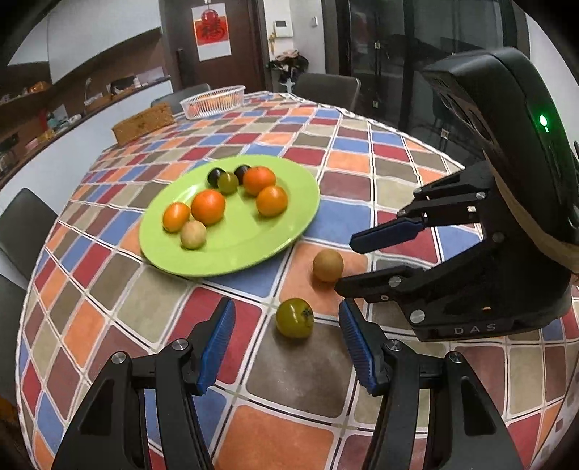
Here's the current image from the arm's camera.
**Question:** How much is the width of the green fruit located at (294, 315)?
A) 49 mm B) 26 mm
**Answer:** B

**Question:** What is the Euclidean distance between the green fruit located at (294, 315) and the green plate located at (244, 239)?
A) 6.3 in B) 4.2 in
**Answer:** B

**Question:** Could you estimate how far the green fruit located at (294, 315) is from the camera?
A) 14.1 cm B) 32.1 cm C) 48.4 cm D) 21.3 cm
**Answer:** A

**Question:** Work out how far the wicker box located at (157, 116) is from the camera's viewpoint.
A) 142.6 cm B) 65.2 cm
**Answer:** B

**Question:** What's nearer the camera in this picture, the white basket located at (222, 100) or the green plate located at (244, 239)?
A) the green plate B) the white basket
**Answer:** A

